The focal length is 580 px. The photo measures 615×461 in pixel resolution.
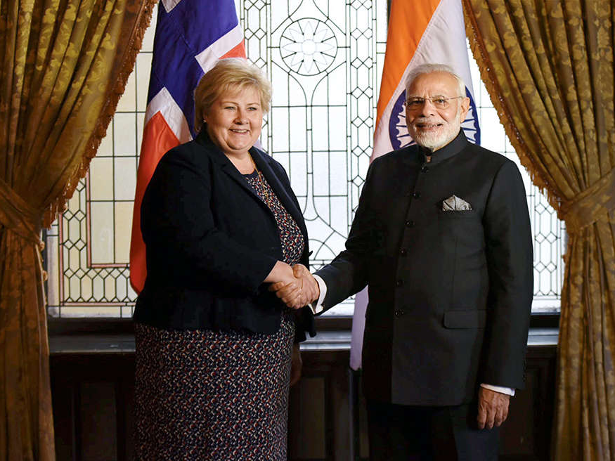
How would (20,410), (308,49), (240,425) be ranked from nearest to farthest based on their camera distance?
(240,425)
(20,410)
(308,49)

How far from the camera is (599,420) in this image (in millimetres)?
2428

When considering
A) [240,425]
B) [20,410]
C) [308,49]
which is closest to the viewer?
[240,425]

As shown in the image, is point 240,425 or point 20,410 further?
point 20,410

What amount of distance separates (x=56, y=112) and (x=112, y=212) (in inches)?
23.4

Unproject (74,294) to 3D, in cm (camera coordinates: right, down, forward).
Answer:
(-118, 32, 297)

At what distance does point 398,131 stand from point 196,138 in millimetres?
997

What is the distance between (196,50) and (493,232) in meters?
1.59

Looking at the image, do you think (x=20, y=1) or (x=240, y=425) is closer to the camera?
(x=240, y=425)

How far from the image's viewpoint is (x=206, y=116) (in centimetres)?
194

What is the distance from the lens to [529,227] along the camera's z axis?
5.86ft

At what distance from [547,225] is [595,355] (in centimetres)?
78

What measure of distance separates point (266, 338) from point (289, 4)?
1.85m

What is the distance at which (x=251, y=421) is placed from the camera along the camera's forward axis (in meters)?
1.82

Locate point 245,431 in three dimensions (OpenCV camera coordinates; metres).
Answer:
(-0.19, 0.62, 1.81)

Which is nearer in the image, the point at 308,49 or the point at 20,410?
the point at 20,410

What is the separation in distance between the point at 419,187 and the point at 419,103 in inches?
10.4

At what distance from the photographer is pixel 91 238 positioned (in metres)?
2.95

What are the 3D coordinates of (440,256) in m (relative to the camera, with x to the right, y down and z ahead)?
(0.40, 0.08, 1.77)

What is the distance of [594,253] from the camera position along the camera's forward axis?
8.15 ft

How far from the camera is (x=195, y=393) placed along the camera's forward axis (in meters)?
1.78

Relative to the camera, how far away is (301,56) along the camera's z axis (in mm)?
2953

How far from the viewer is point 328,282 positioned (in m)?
2.02
